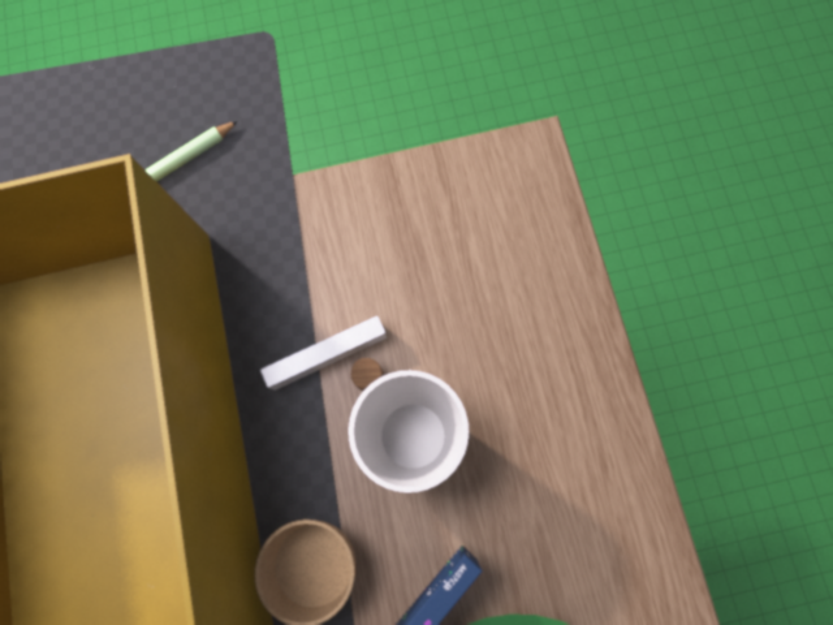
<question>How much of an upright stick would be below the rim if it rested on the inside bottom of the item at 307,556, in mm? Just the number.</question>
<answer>33</answer>
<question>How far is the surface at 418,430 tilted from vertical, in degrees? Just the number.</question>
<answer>90</answer>
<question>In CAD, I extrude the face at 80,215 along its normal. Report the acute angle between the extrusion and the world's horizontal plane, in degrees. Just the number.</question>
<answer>0</answer>
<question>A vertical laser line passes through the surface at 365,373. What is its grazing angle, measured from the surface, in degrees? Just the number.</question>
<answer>90</answer>
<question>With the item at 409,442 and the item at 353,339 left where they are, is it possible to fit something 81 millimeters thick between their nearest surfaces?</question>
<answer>Nope</answer>
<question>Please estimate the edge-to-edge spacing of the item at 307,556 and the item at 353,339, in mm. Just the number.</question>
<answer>103</answer>
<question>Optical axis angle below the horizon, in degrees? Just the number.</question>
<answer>76</answer>
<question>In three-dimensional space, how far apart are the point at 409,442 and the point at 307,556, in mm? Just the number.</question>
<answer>113</answer>
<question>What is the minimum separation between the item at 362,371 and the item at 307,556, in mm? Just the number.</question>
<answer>100</answer>
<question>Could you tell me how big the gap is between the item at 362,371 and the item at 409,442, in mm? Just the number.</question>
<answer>15</answer>
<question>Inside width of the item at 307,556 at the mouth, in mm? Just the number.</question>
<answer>64</answer>
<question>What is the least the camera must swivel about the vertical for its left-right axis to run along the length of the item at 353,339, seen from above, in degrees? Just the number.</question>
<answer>25</answer>
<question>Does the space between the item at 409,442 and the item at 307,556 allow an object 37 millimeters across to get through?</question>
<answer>Yep</answer>
